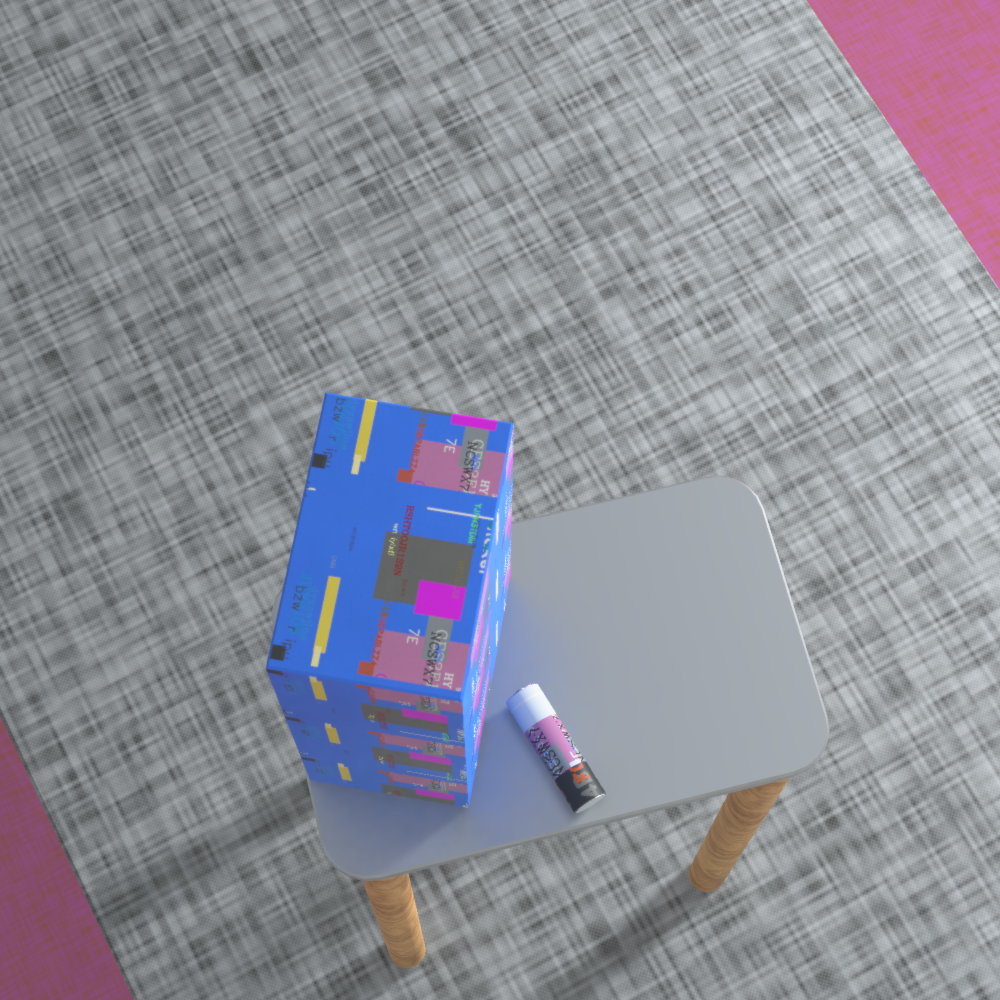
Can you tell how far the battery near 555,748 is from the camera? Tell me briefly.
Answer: That's 81.5 cm.
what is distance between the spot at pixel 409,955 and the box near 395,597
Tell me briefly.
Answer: approx 44.0 cm
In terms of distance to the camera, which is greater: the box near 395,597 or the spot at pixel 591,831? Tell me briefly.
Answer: The spot at pixel 591,831 lies farther out.
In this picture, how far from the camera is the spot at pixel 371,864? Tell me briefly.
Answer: About 81.5 cm from the camera.
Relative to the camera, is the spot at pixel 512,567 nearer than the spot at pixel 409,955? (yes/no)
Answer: yes
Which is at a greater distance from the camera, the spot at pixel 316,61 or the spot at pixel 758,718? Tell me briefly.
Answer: The spot at pixel 316,61, by depth.
